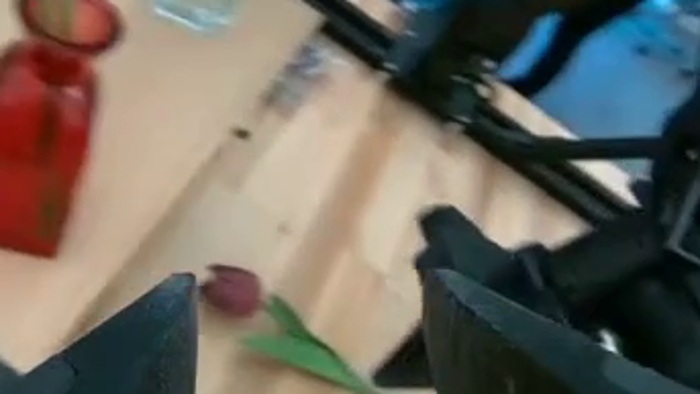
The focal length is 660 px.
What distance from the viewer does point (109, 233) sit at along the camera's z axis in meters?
0.30

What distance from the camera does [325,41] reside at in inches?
32.20

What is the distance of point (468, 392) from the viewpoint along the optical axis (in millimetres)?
91

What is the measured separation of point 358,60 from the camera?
833mm

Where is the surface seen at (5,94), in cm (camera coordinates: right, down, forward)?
(-12.4, -3.7, 22.4)

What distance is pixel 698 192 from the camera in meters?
0.36

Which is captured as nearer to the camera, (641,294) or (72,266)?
(72,266)

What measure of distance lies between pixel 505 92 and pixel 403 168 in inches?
12.26

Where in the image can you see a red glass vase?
(27, 119)

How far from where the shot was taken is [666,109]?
3.85 meters

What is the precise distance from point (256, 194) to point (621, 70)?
12.179ft

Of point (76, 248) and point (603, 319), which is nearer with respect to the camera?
point (76, 248)

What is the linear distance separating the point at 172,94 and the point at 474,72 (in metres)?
0.51

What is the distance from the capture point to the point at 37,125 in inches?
9.09

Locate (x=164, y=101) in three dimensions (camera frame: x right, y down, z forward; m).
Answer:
(-0.109, -0.056, 0.375)

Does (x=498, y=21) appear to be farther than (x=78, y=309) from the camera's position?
Yes

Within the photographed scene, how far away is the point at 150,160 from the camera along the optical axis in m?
0.34

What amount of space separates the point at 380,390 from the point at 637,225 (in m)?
0.24
